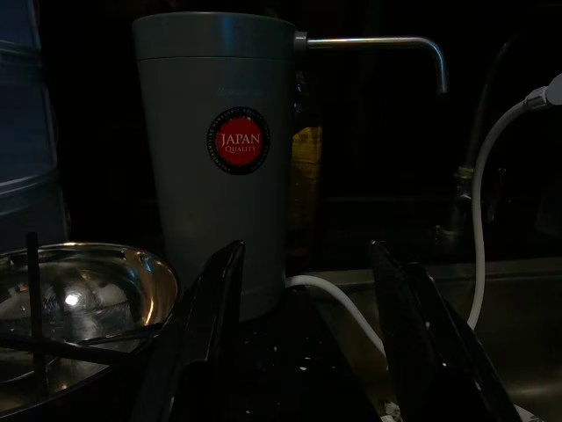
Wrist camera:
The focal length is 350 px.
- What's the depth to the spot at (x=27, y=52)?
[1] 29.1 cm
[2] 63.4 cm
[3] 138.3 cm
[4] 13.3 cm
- 1
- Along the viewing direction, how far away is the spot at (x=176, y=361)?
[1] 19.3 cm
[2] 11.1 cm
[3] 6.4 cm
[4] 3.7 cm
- 3
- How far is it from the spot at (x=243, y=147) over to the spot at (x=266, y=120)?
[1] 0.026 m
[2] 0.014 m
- 1
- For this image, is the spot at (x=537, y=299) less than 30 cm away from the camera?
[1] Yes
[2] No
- 2
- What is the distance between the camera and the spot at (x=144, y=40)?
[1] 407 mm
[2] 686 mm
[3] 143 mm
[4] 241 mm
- 4
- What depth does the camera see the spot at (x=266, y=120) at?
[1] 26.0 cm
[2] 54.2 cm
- 1
